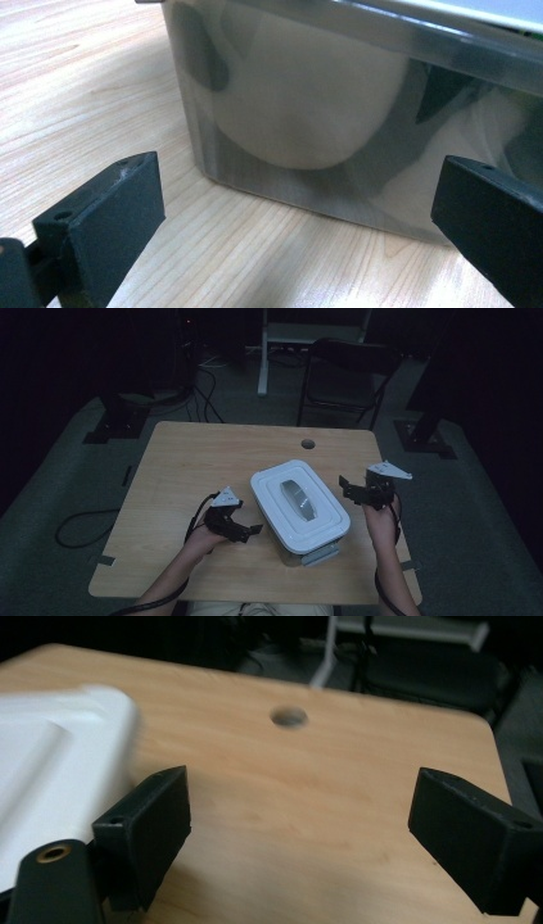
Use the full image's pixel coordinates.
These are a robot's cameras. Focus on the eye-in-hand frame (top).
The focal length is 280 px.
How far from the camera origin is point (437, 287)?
0.162 metres

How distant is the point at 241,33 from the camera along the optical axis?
8.6cm

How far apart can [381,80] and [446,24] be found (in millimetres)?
29

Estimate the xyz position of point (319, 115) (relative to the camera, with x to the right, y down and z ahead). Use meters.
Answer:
(0.020, -0.017, 0.118)

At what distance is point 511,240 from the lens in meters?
0.067

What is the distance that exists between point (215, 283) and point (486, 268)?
0.115 m

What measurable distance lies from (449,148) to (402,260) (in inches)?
3.78

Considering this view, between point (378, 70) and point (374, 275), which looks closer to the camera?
point (378, 70)

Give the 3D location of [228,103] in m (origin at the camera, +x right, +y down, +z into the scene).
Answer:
(-0.019, -0.023, 0.125)

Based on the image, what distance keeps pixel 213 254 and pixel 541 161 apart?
14.5 cm

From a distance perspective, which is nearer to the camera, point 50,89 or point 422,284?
point 422,284

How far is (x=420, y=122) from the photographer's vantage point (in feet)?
0.360

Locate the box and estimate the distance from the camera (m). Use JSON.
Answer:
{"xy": [308, 109], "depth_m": 0.117}

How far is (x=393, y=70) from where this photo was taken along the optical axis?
0.278ft

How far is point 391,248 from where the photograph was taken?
172 millimetres

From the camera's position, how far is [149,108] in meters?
0.204

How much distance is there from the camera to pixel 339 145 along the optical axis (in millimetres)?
129

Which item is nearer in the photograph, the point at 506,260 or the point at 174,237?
the point at 506,260
